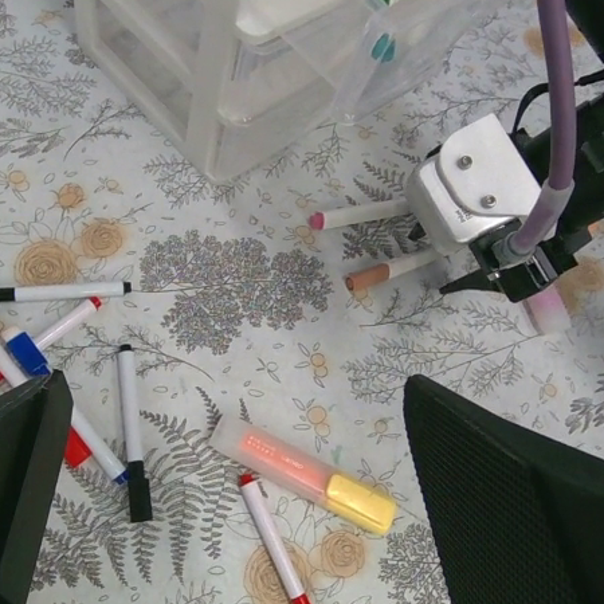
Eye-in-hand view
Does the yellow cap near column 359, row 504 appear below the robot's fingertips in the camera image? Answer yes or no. Yes.
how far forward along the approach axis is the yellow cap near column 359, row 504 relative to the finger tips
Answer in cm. 4.6 centimeters.
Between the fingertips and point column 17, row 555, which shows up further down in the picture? Point column 17, row 555.
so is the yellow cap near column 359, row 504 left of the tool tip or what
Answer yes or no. No.
